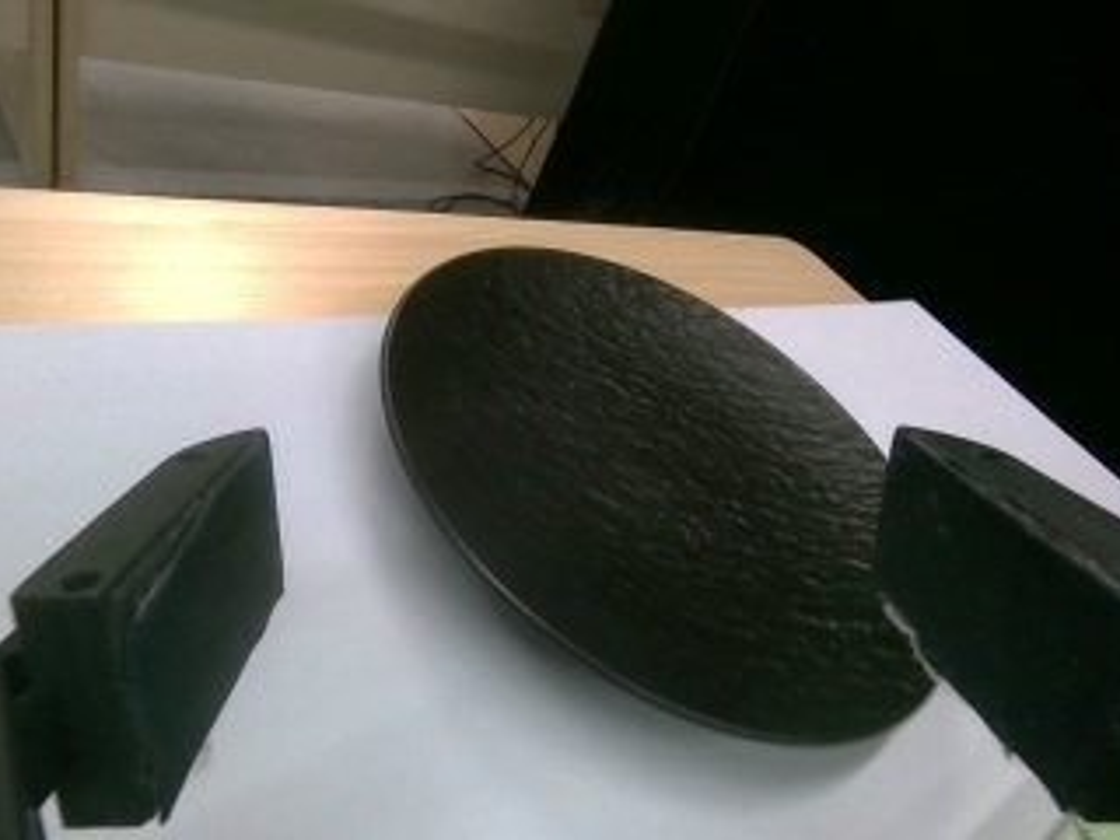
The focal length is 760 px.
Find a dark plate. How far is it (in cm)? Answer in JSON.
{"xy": [645, 470], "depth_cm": 26.4}
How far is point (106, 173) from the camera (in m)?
1.33
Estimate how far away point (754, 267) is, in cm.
52.0
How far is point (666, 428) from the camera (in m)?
0.28
